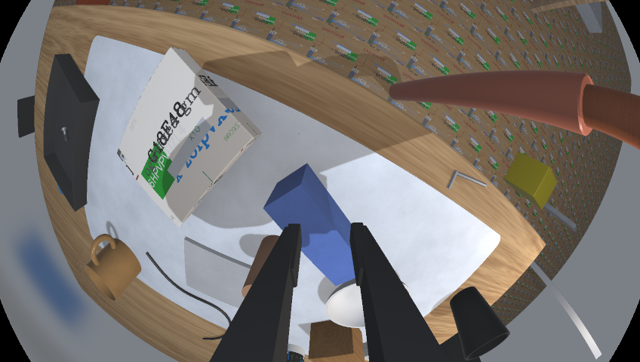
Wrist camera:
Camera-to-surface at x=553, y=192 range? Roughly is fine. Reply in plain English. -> It's 116 cm away.
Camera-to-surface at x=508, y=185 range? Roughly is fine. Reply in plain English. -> It's 116 cm away.
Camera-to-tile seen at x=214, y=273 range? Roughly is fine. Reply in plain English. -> It's 22 cm away.
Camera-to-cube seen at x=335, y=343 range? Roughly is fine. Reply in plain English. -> It's 22 cm away.
